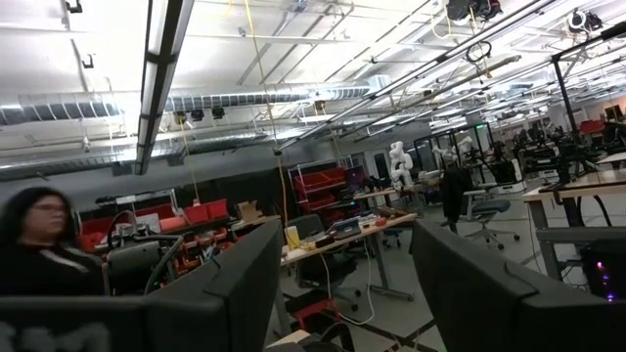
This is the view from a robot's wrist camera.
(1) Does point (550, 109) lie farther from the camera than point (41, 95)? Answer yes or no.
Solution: Yes.
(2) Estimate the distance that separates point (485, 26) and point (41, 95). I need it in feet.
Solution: 16 ft.
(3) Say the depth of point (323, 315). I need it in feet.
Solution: 9 ft.
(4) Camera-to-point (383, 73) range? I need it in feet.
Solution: 16 ft.
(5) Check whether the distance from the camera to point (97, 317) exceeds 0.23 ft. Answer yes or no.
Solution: No.
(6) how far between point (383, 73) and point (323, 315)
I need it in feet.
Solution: 12 ft.
